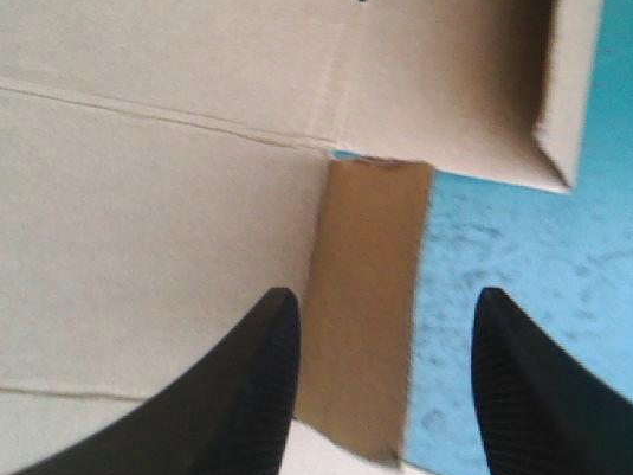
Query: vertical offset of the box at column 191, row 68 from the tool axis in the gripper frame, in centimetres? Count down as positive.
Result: -3.5
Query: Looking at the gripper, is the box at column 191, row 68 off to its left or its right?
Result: left
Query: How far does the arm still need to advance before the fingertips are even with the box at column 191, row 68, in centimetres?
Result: 10.7
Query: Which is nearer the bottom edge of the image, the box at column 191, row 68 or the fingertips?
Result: the fingertips
